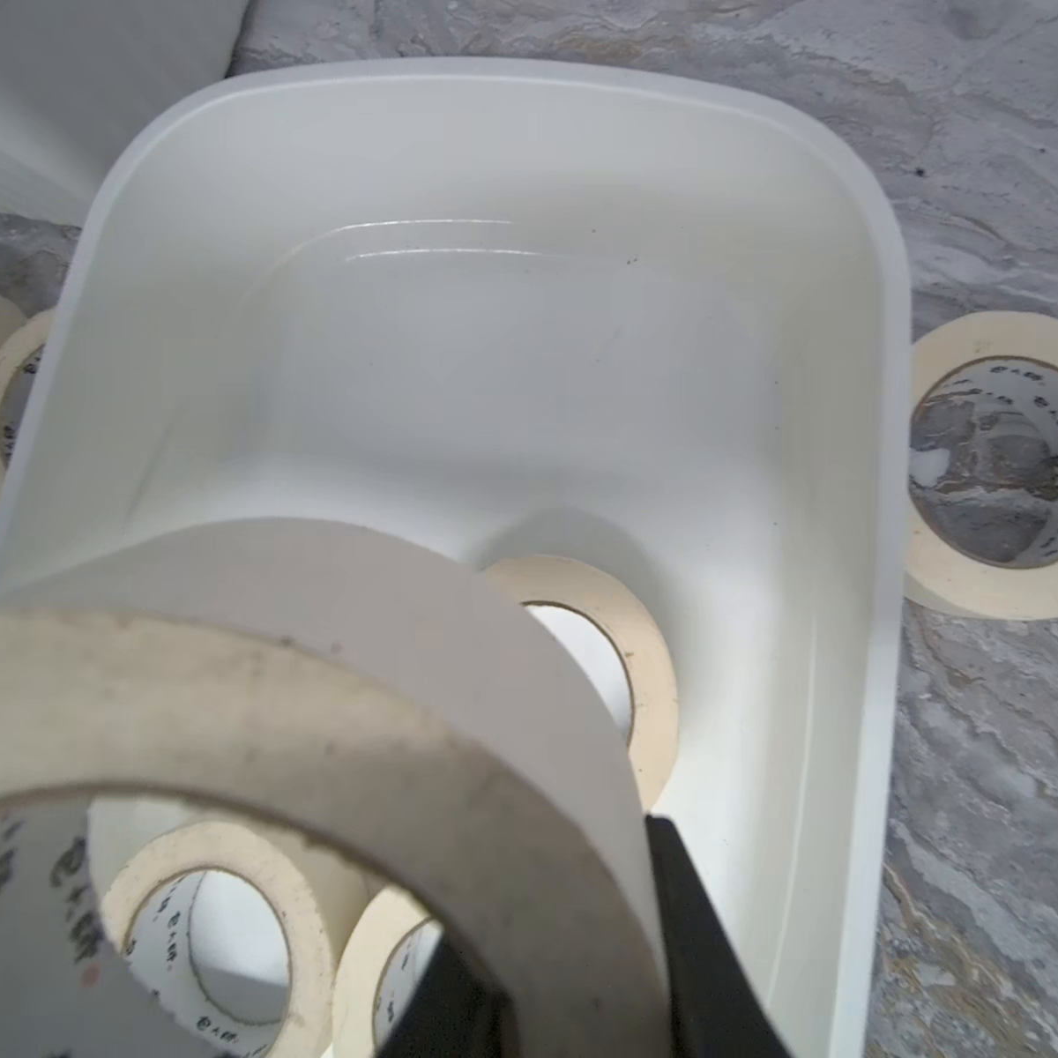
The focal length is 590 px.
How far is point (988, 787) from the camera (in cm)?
25.8
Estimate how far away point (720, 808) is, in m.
0.27
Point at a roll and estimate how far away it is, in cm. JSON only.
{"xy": [1032, 398], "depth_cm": 26.8}
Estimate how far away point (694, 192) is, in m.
0.27
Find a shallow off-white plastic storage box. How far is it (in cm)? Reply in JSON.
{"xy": [480, 306], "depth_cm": 31.6}
